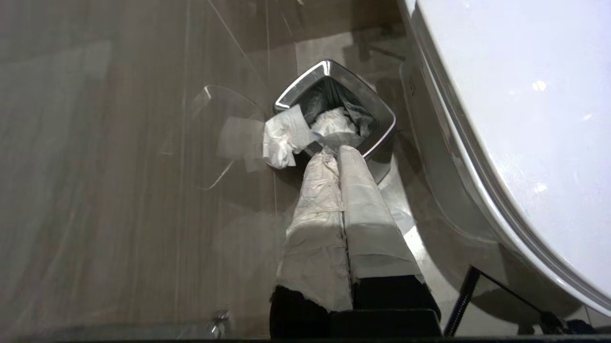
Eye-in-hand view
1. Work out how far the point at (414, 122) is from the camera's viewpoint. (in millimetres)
about 851 millimetres
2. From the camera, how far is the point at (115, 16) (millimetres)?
about 244 millimetres
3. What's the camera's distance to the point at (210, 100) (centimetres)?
about 40 centimetres
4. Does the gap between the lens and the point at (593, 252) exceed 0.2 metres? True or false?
true
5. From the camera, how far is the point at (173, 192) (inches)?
about 11 inches
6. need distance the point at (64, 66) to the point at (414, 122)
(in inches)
about 32 inches
